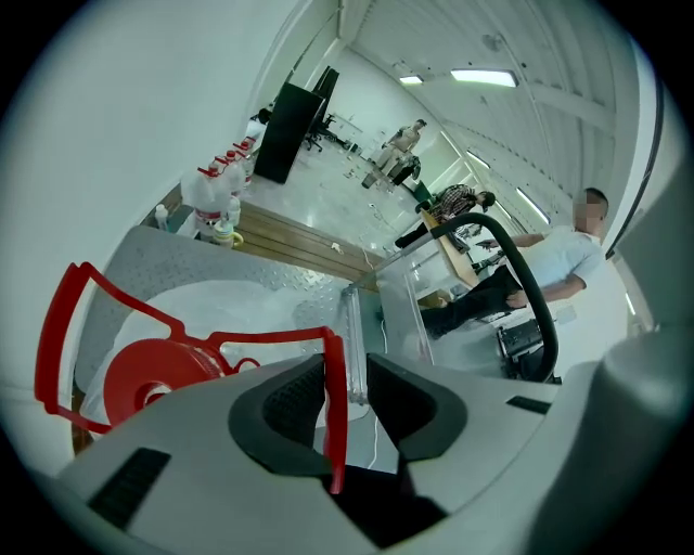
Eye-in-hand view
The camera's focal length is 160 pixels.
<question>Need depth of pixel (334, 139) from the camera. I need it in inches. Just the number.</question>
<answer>158.3</answer>
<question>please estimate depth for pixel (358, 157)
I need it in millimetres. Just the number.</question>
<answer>4406</answer>
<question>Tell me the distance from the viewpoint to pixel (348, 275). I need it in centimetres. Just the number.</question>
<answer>139.9</answer>
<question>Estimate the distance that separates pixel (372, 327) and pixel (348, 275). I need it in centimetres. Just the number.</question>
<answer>52.1</answer>
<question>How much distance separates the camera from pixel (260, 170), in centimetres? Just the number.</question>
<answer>156.7</answer>
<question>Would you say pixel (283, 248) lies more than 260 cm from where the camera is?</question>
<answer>No.</answer>
